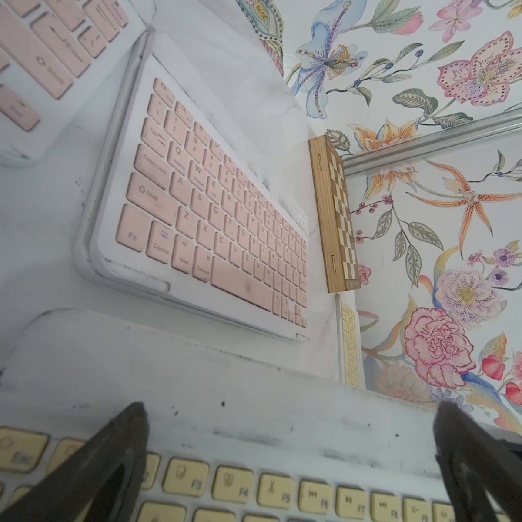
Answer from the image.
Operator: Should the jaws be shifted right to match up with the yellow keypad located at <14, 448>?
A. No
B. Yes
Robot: A
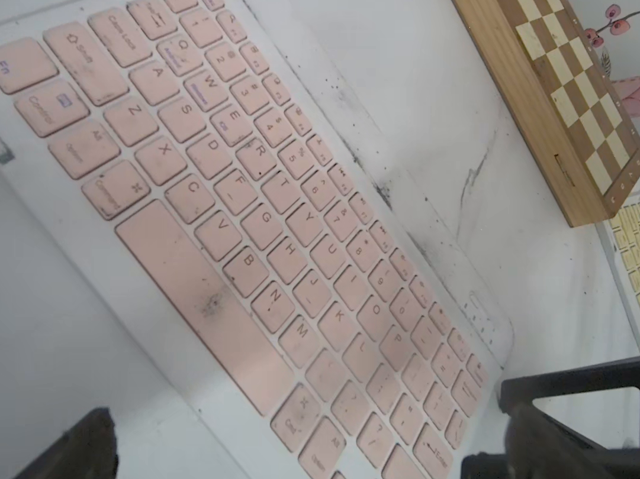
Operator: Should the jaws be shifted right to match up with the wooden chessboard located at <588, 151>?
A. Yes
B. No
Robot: A
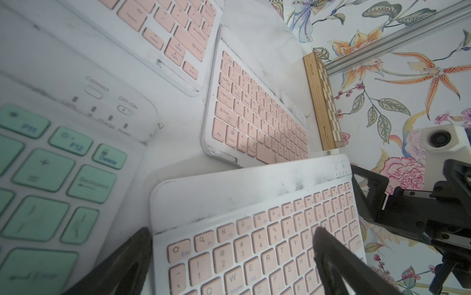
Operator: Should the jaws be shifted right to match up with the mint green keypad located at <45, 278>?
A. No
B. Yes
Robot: A
